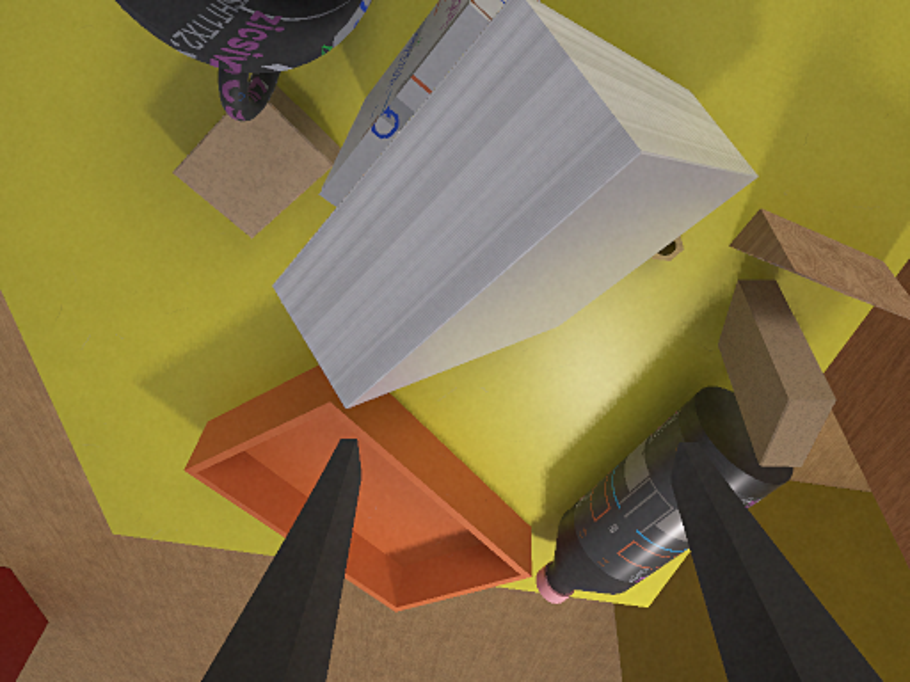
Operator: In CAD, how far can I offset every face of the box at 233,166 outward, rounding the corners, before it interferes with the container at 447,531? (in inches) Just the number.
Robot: 4.0
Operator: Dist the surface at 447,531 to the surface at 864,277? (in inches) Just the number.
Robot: 14.1
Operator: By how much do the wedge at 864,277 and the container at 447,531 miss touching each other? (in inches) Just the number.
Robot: 9.0
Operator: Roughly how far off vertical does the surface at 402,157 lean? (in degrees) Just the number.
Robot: 50
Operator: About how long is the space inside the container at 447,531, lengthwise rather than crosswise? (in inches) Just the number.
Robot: 8.7
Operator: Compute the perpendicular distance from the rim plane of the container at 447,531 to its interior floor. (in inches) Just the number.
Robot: 1.5
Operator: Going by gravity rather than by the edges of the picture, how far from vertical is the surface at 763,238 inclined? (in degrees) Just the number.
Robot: 0
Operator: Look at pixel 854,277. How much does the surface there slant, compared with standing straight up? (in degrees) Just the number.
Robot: 0
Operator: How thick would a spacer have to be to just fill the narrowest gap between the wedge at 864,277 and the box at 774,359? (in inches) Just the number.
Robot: 0.3
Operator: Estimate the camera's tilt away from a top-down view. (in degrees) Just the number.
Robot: 42
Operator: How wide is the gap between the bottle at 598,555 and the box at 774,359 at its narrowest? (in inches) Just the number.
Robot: 1.1
